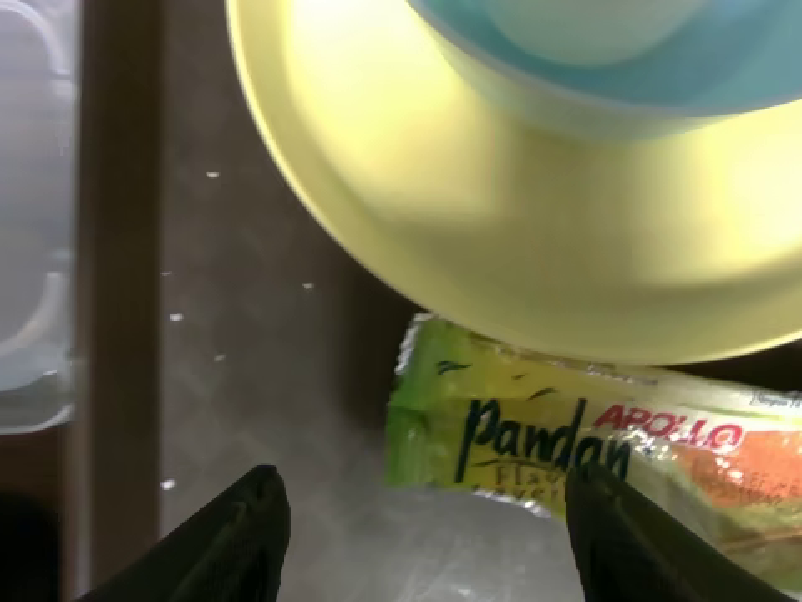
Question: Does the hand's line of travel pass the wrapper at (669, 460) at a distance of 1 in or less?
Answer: nope

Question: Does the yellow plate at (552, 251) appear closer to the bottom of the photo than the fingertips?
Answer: nope

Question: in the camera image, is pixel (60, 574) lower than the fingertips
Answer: yep

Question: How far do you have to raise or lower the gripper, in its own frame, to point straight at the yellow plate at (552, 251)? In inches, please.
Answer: up by 1.0 in

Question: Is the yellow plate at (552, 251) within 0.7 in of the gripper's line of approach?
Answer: nope

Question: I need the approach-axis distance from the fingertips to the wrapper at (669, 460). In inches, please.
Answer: 1.1 in

